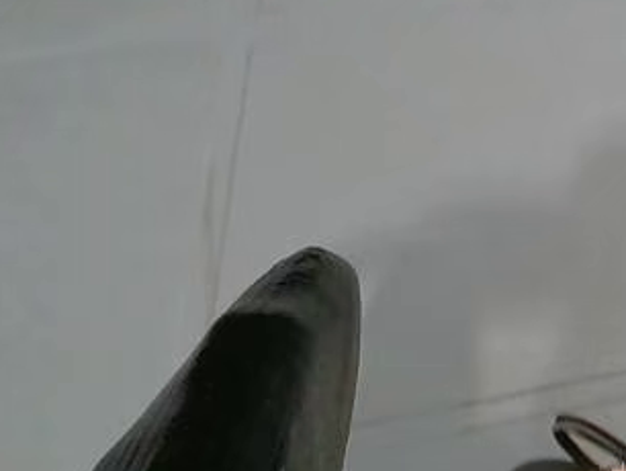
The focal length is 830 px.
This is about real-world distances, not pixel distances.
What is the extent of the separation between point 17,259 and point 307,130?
0.061 m

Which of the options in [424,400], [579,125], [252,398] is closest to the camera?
[252,398]

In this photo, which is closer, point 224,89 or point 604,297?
point 604,297

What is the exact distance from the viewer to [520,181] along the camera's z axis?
163 mm

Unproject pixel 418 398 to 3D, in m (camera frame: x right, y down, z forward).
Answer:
(0.017, 0.026, 0.134)

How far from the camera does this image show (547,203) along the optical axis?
15.8 cm

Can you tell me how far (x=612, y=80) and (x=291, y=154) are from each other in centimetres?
7.5

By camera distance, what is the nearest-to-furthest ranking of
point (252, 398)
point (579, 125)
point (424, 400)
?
point (252, 398)
point (424, 400)
point (579, 125)

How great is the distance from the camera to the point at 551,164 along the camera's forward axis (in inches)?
6.49

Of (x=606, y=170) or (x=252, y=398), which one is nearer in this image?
(x=252, y=398)

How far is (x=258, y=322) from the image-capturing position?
7.9 centimetres

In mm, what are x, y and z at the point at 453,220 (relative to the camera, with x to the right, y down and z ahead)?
(27, -3, 158)

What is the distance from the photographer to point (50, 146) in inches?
7.17

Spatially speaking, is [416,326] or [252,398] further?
[416,326]

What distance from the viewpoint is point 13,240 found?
0.165 metres

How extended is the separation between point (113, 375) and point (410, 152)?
7.2 centimetres

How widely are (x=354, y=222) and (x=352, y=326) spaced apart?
0.187ft

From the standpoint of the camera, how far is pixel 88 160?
0.585 feet

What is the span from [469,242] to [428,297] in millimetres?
15

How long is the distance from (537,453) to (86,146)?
0.111 metres

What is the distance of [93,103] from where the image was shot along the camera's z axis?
7.48 inches

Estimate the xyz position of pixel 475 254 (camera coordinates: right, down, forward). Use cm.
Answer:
(3.0, 0.4, 15.2)

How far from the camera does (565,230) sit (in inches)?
6.04
